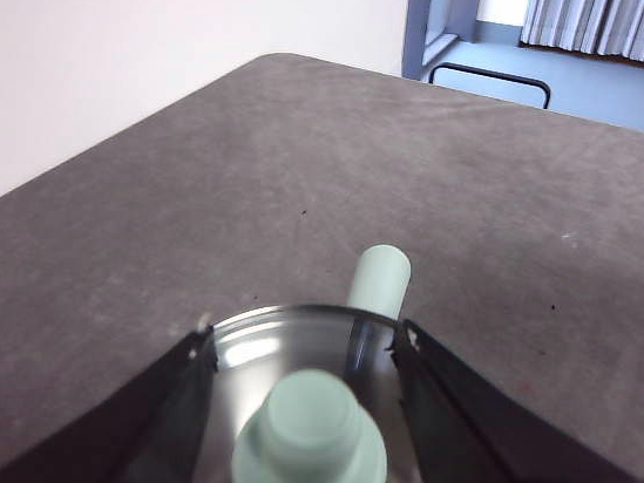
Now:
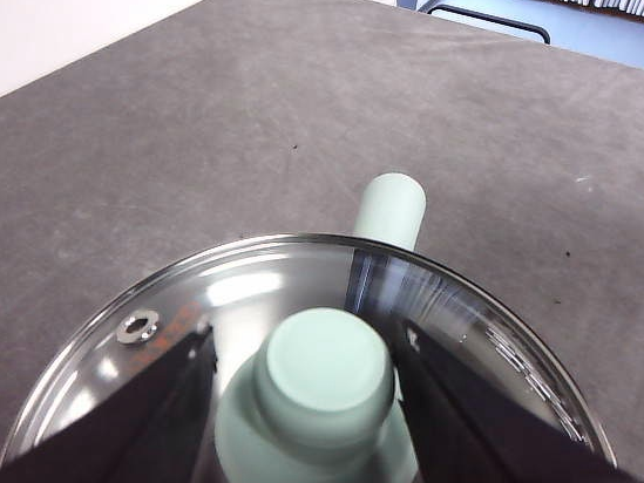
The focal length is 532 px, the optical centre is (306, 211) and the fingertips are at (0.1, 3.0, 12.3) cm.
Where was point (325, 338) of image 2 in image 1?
[312, 393]
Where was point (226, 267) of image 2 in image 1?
[240, 334]
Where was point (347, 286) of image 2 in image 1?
[347, 347]
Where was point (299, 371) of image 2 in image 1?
[291, 417]
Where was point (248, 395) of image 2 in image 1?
[256, 438]
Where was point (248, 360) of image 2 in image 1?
[256, 411]
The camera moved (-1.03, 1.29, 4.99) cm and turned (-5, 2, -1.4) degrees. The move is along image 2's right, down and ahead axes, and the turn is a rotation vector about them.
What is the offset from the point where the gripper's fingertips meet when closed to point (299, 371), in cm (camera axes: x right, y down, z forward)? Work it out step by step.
In image 1: (291, 417)
Lens distortion: small
Without the rotation = (291, 417) rotated by (5, -2, 1.4) degrees = (269, 365)
Parallax in x = 269 - 299 = -30 px
Pixels from centre = 269 - 306 = -37 px
Depth = (focal length * move right - pixels from centre * move ahead) / parallax = (532 * (-1.03) - (-37) * 4.99) / (-30) = (-547.96 - (-184.63)) / (-30) = -363.33 / (-30) = 12.1 cm
Right of the camera = (x - centre x) * depth / focal length = (299 - 306) * 12.1 / 532 = -0.2 cm
Down from the camera = (y - centre y) * depth / focal length = (371 - 211) * 12.1 / 532 = 3.6 cm
Offset = (right, down, depth) - fingertips = (-0.2, 3.6, 12.1) - (0.1, 3.0, 12.3) = (-0.3, 0.6, -0.2) cm
Between the fingers? yes
